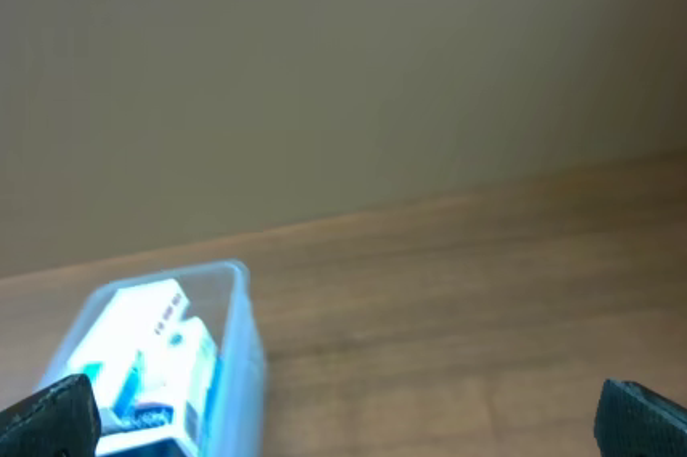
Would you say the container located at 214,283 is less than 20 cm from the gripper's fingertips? no
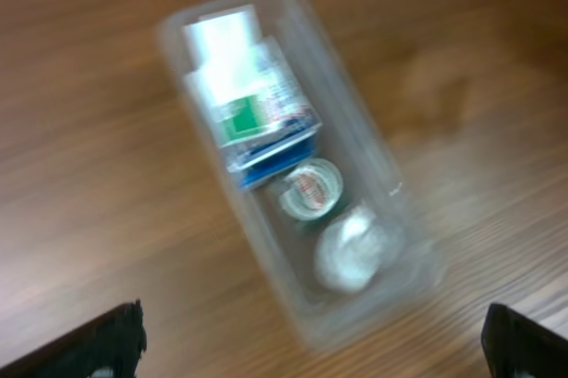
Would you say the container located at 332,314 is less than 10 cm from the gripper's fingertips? no
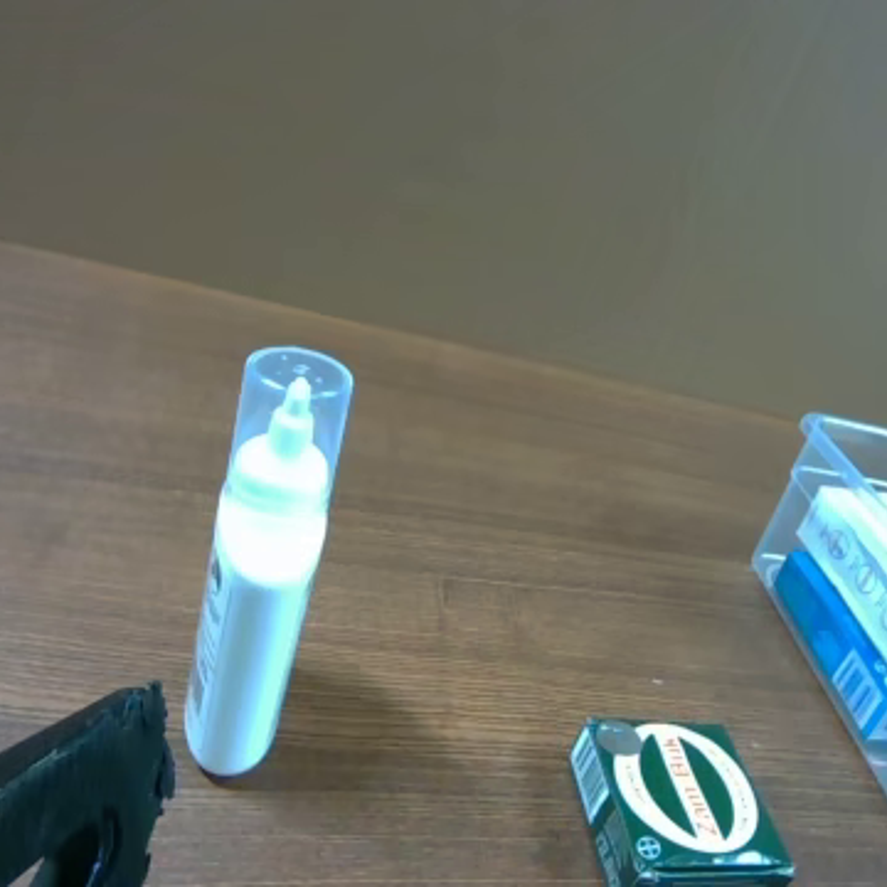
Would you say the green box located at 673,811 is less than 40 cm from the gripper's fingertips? yes
